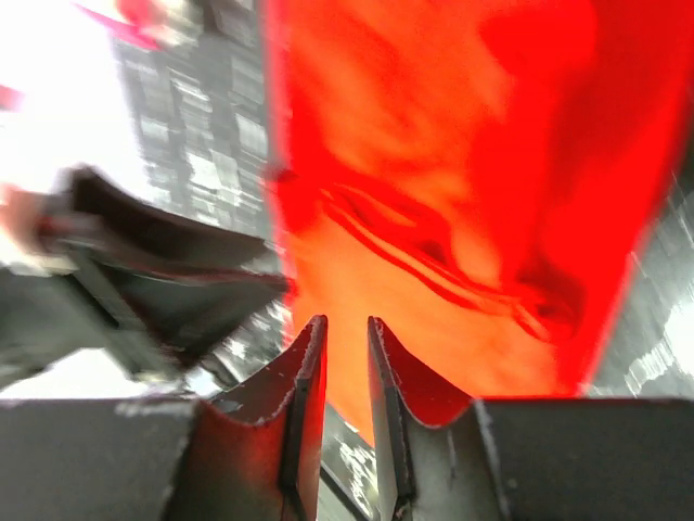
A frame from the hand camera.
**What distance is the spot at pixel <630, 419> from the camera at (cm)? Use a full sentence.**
The distance between the lens and the spot at pixel <630, 419> is 3.3 cm.

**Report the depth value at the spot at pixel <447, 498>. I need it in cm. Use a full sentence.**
The distance from the camera to the spot at pixel <447, 498> comes out to 3.9 cm.

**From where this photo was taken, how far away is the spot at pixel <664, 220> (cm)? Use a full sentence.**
From where the picture was taken, the spot at pixel <664, 220> is about 14.9 cm away.

